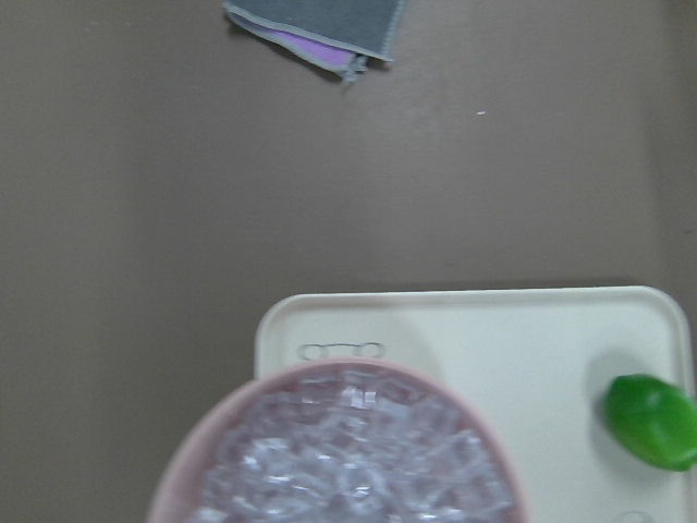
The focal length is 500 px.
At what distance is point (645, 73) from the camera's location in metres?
0.398

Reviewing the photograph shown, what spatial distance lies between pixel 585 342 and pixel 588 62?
0.220 metres

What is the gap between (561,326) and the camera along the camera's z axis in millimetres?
368

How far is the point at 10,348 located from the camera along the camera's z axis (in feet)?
1.189

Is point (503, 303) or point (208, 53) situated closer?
point (503, 303)

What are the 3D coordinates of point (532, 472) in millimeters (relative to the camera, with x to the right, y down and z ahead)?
(128, 149, 354)

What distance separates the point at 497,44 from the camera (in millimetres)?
399

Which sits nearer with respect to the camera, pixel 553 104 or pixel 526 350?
pixel 526 350

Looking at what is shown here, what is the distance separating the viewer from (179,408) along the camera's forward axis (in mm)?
358

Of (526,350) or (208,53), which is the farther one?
(208,53)

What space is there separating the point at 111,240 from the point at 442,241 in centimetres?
24.7

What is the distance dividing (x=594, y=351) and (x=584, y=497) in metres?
0.102

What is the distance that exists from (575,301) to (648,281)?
2.31 inches

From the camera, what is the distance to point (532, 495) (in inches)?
13.83

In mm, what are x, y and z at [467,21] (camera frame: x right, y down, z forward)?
(94, -190, 402)

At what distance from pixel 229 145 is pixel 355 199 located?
0.105 metres

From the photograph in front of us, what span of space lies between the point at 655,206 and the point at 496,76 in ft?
0.515

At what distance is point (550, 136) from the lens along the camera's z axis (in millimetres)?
390

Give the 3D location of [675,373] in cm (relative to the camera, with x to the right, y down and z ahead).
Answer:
(23.5, 8.2, 36.3)

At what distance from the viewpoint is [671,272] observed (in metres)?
0.376

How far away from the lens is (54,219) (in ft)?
1.232
